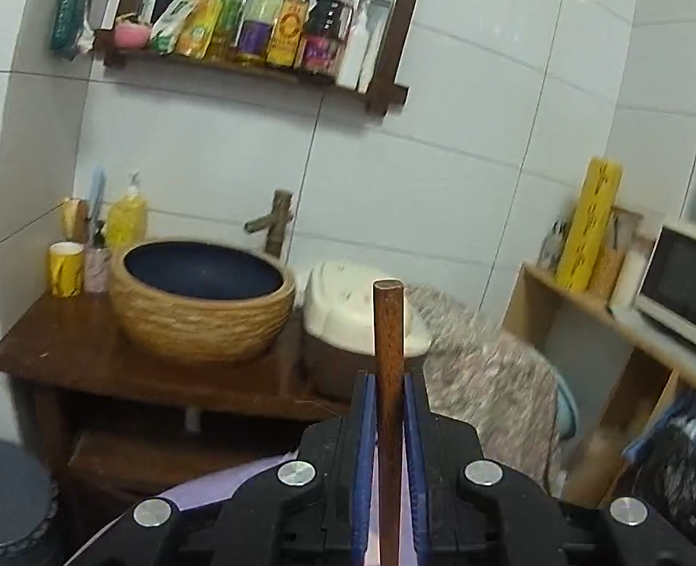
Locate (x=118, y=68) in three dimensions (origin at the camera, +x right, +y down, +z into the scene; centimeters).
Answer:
(-56.7, -50.5, 94.7)

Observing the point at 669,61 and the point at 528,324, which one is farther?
the point at 528,324

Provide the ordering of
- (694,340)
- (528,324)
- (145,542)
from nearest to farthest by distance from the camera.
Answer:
(145,542), (694,340), (528,324)

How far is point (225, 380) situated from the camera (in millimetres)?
810

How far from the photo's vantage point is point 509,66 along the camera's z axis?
112.6 cm

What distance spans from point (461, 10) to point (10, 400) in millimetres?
1408

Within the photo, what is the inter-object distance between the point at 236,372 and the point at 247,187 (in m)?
0.486

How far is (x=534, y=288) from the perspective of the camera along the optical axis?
136.6 cm

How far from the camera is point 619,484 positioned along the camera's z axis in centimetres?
81.9

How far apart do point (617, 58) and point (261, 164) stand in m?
1.135

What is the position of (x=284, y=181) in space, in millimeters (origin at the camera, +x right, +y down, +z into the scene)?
(-159, -249, 1133)

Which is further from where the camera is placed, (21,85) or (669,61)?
(669,61)

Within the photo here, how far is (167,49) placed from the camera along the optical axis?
2.878 feet

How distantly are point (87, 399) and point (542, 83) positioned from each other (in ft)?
4.857

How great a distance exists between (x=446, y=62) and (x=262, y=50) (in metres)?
0.480

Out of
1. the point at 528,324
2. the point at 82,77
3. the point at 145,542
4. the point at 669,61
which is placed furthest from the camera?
the point at 528,324

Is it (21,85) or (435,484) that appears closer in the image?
(435,484)

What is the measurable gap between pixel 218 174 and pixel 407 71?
538 millimetres

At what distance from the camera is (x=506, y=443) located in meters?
0.932

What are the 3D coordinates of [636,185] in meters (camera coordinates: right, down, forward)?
(0.821, -0.275, 1.130)

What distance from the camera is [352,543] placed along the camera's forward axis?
6.4cm

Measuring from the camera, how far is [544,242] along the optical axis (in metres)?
1.330

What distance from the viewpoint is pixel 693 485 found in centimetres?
62.6
